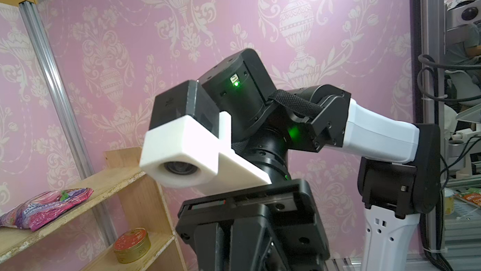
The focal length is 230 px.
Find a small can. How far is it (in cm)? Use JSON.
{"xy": [131, 246], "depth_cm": 63.3}
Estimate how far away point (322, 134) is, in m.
0.234
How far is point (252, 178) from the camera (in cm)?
16.6
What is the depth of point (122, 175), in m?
0.619
